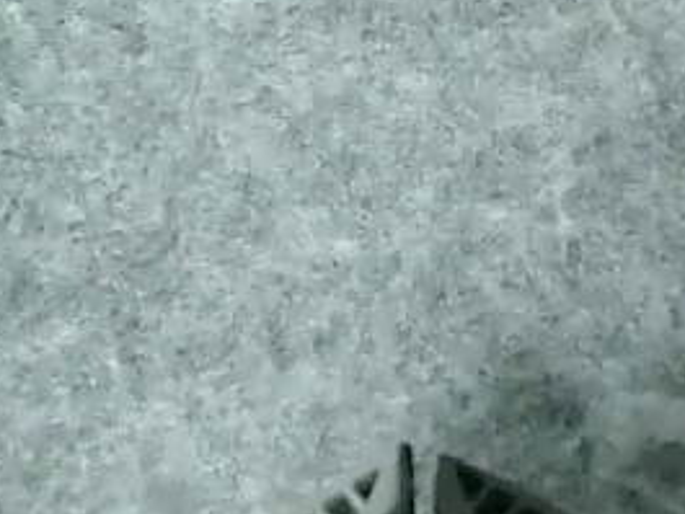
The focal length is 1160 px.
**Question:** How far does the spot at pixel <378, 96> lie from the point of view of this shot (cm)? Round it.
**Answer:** 16cm

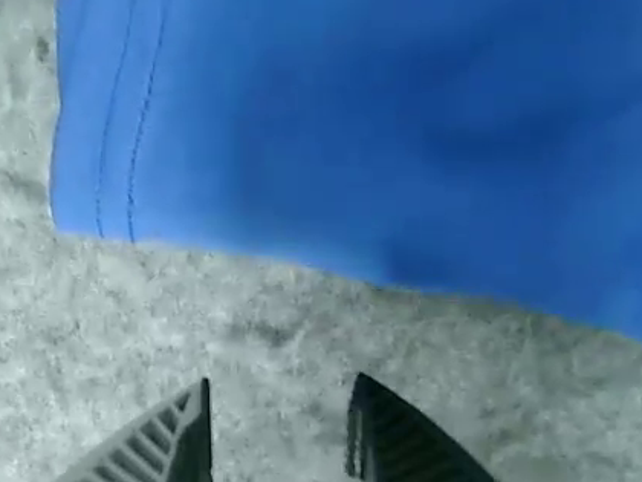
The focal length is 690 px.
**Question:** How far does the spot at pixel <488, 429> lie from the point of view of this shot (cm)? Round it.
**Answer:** 19cm

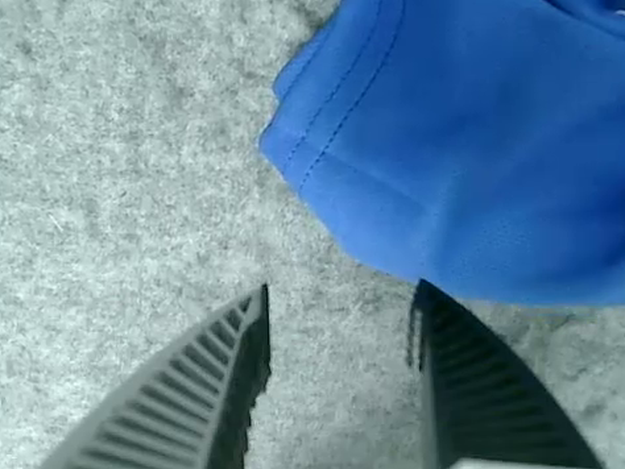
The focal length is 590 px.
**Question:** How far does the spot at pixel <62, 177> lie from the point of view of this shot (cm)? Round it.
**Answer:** 18cm

